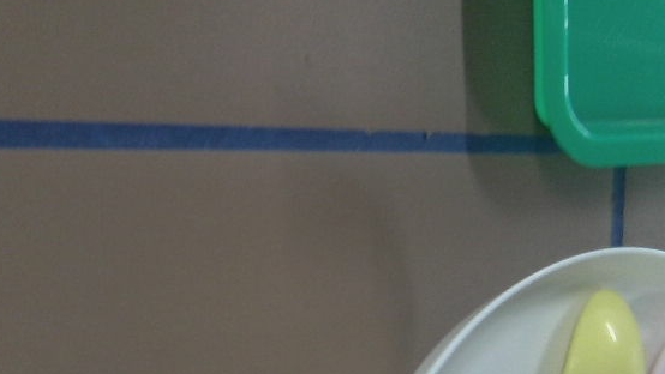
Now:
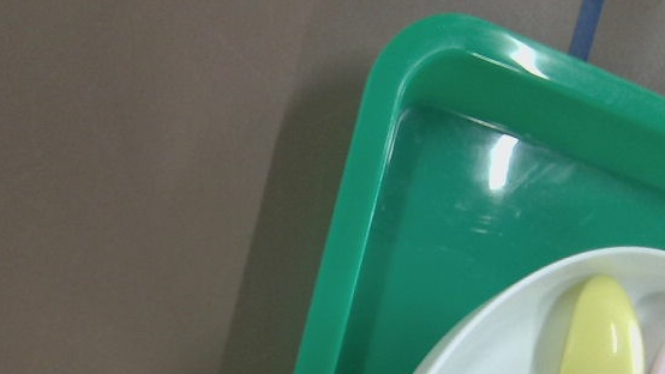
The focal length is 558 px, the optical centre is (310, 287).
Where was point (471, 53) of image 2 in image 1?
out of view
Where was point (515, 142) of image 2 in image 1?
out of view
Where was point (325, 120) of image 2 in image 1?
out of view
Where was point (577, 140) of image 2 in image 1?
out of view
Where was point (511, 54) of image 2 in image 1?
out of view
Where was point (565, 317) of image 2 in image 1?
moved
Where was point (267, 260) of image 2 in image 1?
out of view
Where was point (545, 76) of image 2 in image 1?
out of view
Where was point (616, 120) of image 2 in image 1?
out of view
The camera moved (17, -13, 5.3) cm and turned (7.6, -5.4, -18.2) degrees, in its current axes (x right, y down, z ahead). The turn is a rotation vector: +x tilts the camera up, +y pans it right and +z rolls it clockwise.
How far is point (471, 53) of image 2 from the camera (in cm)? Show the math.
In image 1: out of view, so can't triangulate
Depth ~ 19.7 cm
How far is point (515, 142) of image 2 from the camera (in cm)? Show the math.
In image 1: out of view, so can't triangulate
Depth ~ 24.1 cm
